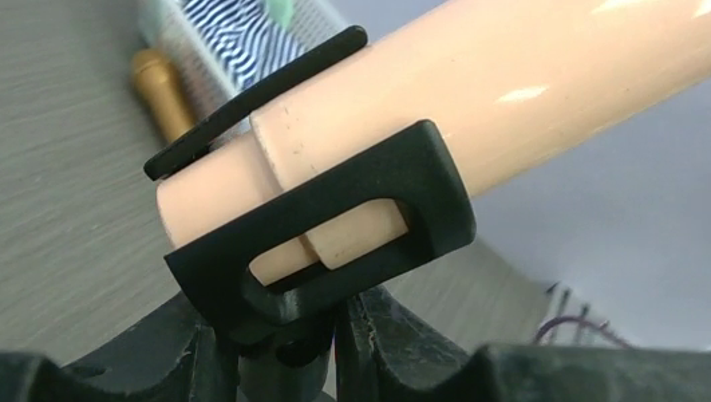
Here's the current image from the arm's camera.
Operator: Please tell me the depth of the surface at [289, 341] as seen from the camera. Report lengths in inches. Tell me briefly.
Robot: Around 4.5 inches.
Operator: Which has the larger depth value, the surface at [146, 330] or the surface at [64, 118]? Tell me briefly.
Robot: The surface at [64, 118] is the farther one.
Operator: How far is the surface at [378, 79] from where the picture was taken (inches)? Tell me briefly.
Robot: It's 3.4 inches away.
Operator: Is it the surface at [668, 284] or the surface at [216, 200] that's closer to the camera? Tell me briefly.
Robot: Pretty sure it's the surface at [216, 200].
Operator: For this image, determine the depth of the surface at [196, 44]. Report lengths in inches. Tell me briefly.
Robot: Roughly 20.7 inches.
